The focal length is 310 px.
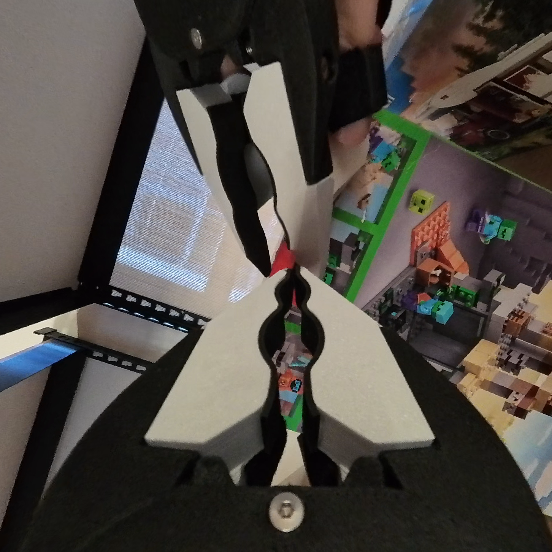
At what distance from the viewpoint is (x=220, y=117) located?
0.145 metres

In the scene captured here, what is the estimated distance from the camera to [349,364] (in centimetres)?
8.0

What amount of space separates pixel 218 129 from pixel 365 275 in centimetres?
10.6

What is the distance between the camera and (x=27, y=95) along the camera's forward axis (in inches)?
16.04

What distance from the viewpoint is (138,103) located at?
603 millimetres

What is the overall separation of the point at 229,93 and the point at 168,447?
0.145 m

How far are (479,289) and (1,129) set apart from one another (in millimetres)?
509

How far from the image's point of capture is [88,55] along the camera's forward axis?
480mm

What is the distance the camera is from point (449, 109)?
13.72 inches

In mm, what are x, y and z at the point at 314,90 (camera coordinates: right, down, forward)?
(13, -57, 100)

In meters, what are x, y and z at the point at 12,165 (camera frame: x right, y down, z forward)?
(-0.320, -0.131, 0.415)

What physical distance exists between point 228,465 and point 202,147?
0.141 meters

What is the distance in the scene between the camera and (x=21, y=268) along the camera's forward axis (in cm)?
48.2

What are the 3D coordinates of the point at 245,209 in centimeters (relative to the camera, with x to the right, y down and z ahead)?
(-1.4, -3.4, 16.9)

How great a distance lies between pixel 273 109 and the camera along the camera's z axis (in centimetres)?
11.5

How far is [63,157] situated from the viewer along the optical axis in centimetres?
49.5

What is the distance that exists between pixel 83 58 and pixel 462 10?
18.89 inches
